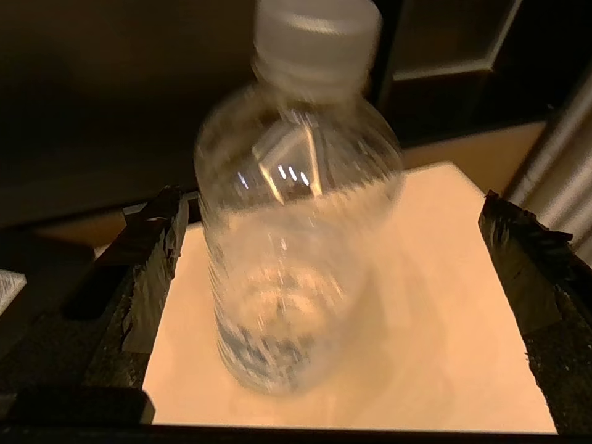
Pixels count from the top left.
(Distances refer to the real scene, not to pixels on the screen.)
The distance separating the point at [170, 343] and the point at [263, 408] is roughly 2.6 in.
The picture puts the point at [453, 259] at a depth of 11.8 in.
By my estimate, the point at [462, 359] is 9.6 in from the camera.
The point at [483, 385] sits 9.2 in from the camera.
